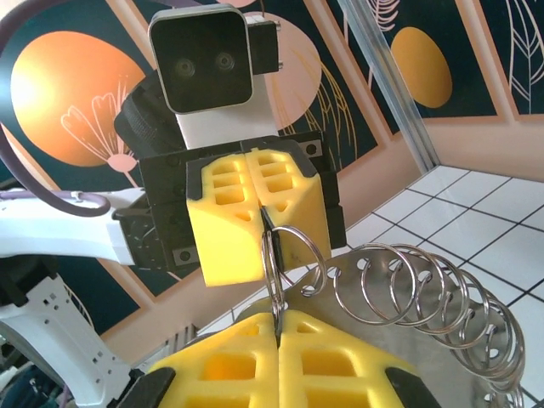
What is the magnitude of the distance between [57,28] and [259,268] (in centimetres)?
76.0

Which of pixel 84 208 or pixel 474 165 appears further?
pixel 474 165

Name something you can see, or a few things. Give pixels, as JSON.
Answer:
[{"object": "flat silvery disc", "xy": [408, 348]}]

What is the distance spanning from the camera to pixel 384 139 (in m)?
0.83

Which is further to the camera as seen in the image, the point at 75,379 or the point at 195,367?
the point at 75,379

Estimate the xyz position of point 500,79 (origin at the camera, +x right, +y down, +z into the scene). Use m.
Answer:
(0.372, -0.208, 0.541)

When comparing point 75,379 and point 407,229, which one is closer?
point 75,379

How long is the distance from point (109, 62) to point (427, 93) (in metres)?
0.67

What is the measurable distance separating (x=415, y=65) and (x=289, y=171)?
0.70 metres

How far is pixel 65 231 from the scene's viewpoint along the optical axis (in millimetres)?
304

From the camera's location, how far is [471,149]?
703 mm

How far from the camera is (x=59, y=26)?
637 millimetres

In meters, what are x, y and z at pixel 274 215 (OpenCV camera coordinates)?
(0.001, 0.003, 0.107)

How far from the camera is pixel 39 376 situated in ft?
2.55

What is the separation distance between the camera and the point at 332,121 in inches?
31.20

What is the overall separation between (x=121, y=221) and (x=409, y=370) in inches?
10.40

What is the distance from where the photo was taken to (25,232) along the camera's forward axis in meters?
0.32

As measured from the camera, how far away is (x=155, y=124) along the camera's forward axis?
230 millimetres
